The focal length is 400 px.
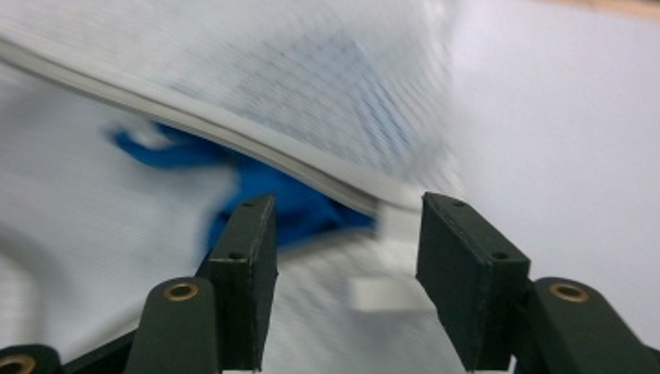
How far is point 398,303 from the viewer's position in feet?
0.486

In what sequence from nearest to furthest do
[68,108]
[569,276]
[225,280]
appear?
1. [225,280]
2. [569,276]
3. [68,108]

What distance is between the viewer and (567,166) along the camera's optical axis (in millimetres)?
204

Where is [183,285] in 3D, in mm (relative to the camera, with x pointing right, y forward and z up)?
(-26, 68, -17)

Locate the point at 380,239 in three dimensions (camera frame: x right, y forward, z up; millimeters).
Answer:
(21, 166, -22)

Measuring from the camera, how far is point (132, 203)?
0.557 ft

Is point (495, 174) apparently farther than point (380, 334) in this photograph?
Yes

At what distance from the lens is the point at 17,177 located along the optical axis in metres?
0.174

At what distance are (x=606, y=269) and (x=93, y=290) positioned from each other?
0.667 ft

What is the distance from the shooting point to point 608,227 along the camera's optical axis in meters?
0.180

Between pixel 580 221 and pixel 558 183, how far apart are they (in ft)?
0.074

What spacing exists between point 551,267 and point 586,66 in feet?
0.561

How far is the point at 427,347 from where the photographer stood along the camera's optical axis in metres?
0.138

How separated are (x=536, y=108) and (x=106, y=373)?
9.64 inches

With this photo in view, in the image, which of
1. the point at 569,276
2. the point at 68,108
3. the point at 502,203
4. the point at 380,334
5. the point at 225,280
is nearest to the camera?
the point at 225,280

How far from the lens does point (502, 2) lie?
1.067 ft

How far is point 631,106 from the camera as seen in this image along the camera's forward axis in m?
0.241

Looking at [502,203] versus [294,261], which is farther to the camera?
[502,203]

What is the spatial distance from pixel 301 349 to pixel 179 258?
60 mm

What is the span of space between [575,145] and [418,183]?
97 millimetres

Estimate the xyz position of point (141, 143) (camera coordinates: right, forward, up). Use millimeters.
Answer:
(-92, 190, 21)

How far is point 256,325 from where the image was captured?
0.246 ft

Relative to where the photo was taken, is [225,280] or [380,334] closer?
[225,280]
